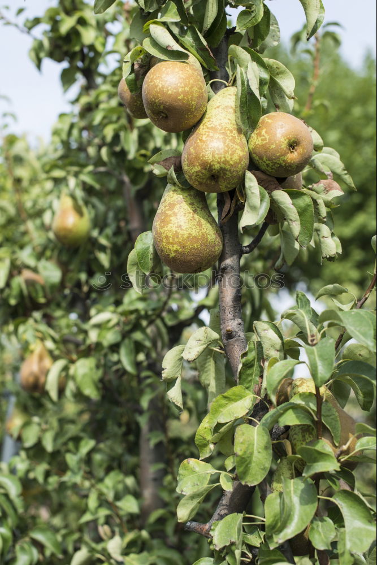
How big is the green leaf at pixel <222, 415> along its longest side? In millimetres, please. 70
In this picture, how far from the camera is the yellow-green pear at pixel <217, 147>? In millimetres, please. 787
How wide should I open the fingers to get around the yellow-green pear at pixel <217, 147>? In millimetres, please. 62
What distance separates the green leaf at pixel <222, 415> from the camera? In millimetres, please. 741
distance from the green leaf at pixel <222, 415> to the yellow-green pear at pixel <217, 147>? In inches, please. 10.1
